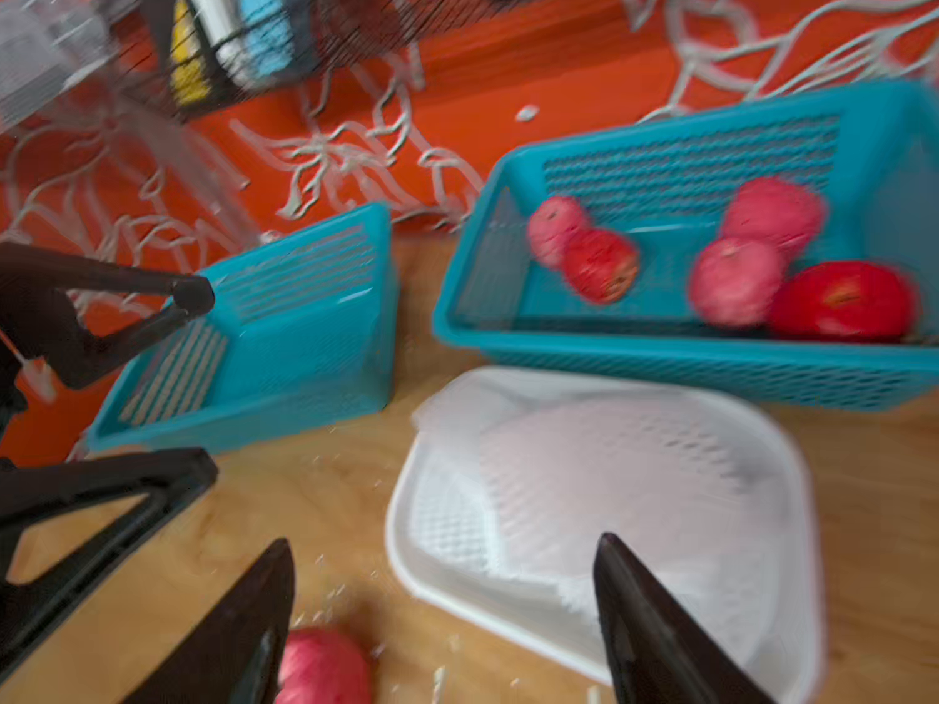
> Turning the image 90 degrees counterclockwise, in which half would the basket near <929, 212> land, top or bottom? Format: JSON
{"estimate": "top"}
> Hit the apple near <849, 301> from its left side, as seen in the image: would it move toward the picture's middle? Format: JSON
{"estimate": "no"}
